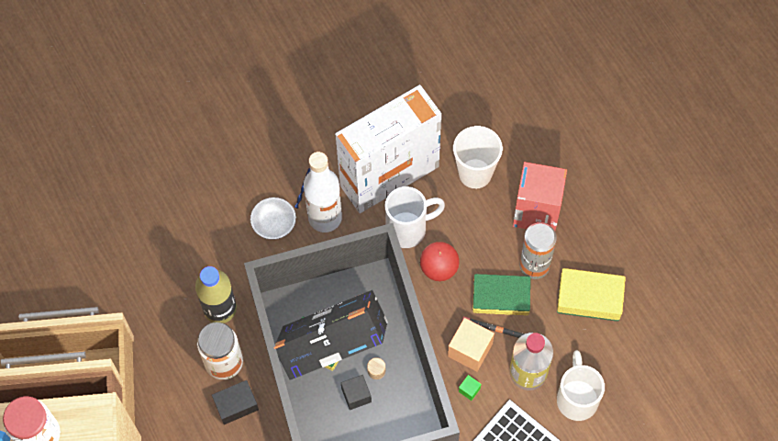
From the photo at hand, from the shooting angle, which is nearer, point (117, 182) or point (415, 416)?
point (415, 416)

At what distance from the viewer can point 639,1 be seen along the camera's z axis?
289.7 centimetres

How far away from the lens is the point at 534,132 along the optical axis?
9.148ft

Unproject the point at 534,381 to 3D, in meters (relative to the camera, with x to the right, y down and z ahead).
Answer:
(0.243, 0.269, 2.550)

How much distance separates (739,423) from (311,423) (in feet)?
2.360

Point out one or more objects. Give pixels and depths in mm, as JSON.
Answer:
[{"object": "bottle", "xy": [530, 361], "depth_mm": 2483}]

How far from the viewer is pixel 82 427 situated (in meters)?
2.316

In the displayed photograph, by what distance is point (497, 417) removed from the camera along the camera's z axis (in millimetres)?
2560

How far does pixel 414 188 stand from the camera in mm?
2629

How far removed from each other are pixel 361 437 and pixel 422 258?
32.5cm

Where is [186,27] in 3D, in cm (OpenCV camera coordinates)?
(-38.2, -36.4, 288.4)

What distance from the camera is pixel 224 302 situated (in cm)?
256.8

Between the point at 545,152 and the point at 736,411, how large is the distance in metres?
0.571

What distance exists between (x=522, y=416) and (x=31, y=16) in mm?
1199

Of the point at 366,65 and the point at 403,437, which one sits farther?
the point at 366,65

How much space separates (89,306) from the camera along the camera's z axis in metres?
2.661

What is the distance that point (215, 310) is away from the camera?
2587 mm
